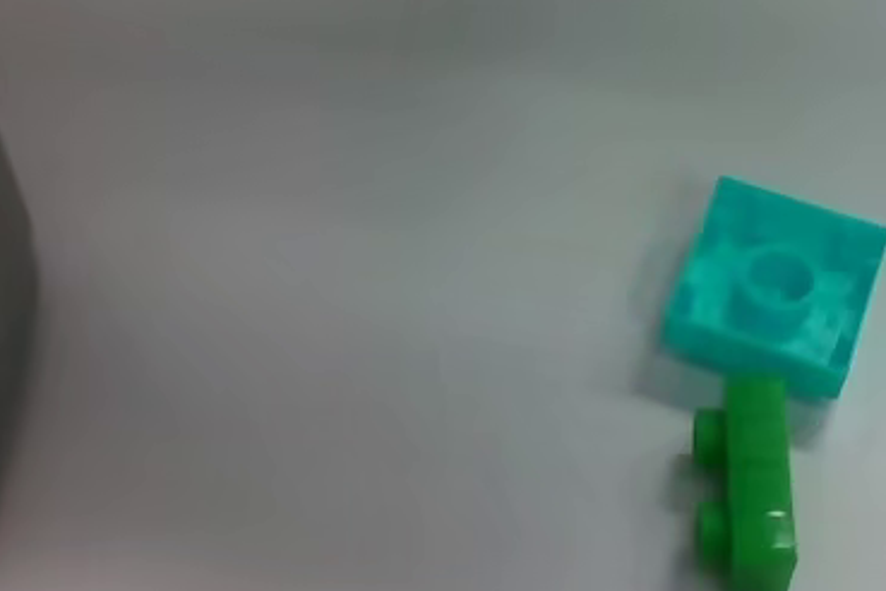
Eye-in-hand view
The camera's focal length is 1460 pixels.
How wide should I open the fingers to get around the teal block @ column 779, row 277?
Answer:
1.2 in.
